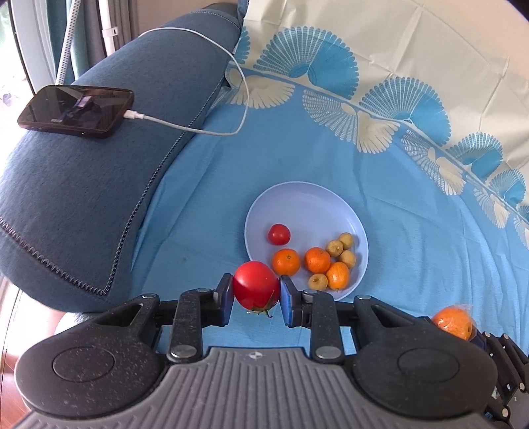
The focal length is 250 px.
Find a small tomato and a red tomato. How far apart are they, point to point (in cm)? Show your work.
Small tomato: at (278, 234), depth ≈ 33.1 cm
Red tomato: at (255, 284), depth ≈ 12.5 cm
Difference in the image plane ≈ 3.3 cm
Depth difference = 33.1 - 12.5 = 20.6 cm
Straight-line distance = √(difference in the image plane² + depth difference²) = √(3.3² + 20.6²) = 20.9 cm
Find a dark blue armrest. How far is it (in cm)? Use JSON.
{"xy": [83, 185], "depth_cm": 19.8}
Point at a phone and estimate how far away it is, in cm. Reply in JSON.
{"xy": [77, 111], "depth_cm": 19.7}
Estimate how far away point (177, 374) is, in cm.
5.1
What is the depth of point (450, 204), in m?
0.467
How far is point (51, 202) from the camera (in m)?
0.171
